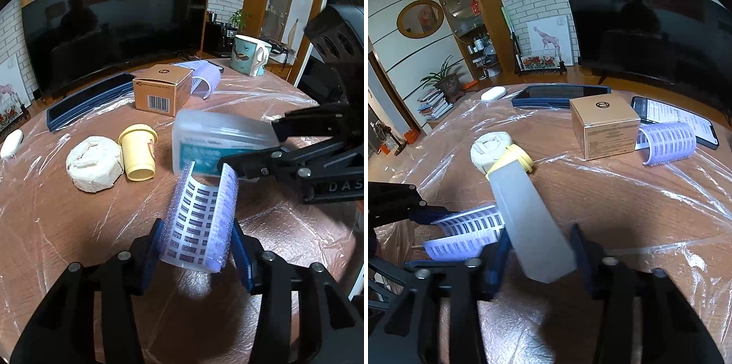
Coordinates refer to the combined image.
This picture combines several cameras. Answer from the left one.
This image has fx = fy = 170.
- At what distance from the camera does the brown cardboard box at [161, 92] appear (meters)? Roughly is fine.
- roughly 0.18m
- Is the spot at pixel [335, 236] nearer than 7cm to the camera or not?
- nope
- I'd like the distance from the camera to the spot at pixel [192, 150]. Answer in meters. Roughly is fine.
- roughly 0.13m
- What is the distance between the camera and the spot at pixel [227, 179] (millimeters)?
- roughly 114mm
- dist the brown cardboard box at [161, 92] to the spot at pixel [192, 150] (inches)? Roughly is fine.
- roughly 4in
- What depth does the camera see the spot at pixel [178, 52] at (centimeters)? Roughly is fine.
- roughly 107cm
